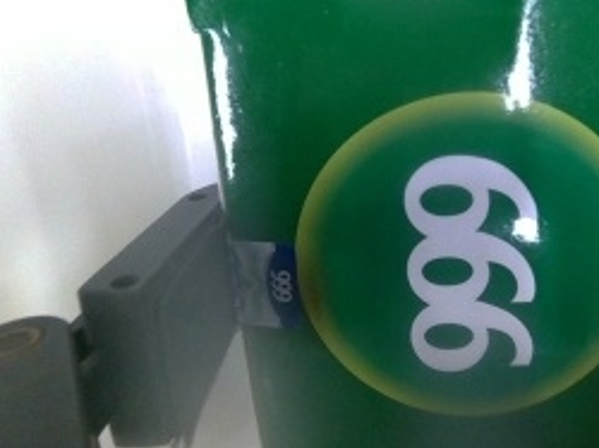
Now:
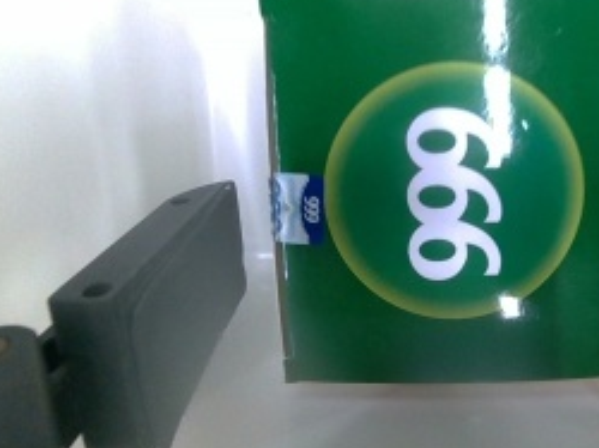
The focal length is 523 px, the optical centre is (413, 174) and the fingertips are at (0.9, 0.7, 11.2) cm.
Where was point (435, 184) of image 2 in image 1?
[445, 256]
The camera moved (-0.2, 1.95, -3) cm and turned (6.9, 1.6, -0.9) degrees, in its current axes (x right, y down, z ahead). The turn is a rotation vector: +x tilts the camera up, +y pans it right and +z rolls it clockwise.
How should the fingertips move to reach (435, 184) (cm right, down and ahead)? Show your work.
Match in image 1: (445, 256)
Lens distortion: small
With the camera's turn undone = (445, 256) rotated by (-6.9, -1.6, 0.9) degrees = (429, 322)
Shift in y = 322 - 184 = 138 px
Pixels from centre = 322 - 174 = 148 px
Depth = (focal length × move down - pixels from centre × move ahead) / shift = (523 × 1.95 - 148 × (-3)) / 138 = (1019.85 - (-444)) / 138 = 1463.85 / 138 = 10.6 cm
Right of the camera = (x - centre x) × depth / focal length = (435 - 413) × 10.6 / 523 = 0.4 cm
Down from the camera = (y - centre y) × depth / focal length = (184 - 174) × 10.6 / 523 = 0.2 cm
Offset = (right, down, depth) - fingertips = (0.4, 0.2, 10.6) - (0.9, 0.7, 11.2) = (-0.5, -0.5, -0.6) cm
Between the fingers? yes
